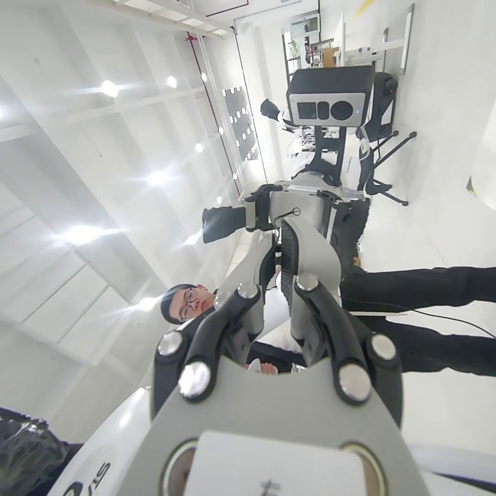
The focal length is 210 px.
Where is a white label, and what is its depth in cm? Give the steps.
Position in the image: (228, 465)
Opposite edges: (192, 463), (361, 463)
Span in pixels = 361 - 192 = 169 px
True span: about 3.6 cm
Depth = focal length * true span / span in pixels = 210 * 3.6 / 169 = 4.5 cm
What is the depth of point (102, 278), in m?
3.077
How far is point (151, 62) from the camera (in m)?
3.895
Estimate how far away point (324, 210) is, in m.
0.202
